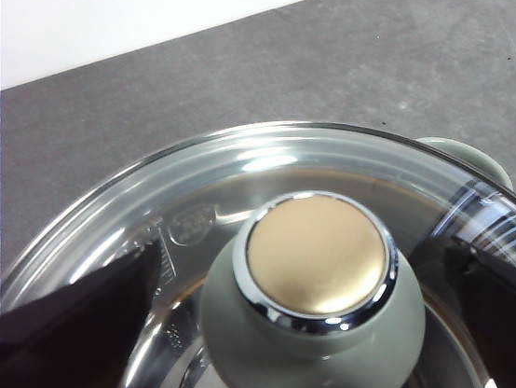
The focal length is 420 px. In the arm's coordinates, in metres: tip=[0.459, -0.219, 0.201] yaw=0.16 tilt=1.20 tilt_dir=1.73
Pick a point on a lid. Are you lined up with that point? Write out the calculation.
Lid: at (187, 198)
Spot straight below the gripper: (304, 251)
Offset right in the picture ~ -0.063 m
Offset up in the picture ~ 0.077 m
Picture right, in the arm's axes = (cos(yaw), sin(yaw)) = (cos(0.16), sin(0.16)) = (0.987, 0.159)
Picture up, in the arm's axes = (-sin(yaw), cos(yaw)) = (-0.159, 0.987)
Move = offset right * picture right + offset up * picture up = -0.063 * (0.987, 0.159) + 0.077 * (-0.159, 0.987) = (-0.074, 0.066) m
Goal = tip + move = (0.459, -0.219) + (-0.074, 0.066) = (0.385, -0.153) m
Distance to move = sqrt((-0.074)**2 + 0.066**2) = 0.099 m
Lined up (within 0.02 m)? 0.099 >= 0.02, so no
